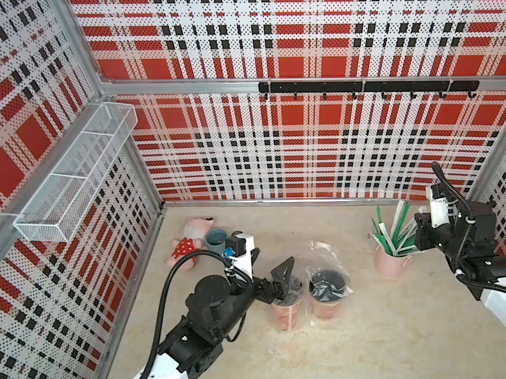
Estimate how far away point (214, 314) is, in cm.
54.0
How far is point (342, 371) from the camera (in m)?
0.852
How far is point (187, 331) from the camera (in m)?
0.570
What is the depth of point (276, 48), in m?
0.854
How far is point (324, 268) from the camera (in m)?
0.798
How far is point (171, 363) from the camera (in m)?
0.518
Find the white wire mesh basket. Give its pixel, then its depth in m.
(75, 172), 0.775 m
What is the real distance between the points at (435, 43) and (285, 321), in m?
0.812
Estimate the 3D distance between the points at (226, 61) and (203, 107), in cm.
16.1
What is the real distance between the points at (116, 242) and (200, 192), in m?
0.356
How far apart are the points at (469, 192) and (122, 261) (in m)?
1.231
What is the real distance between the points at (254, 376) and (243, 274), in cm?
38.2
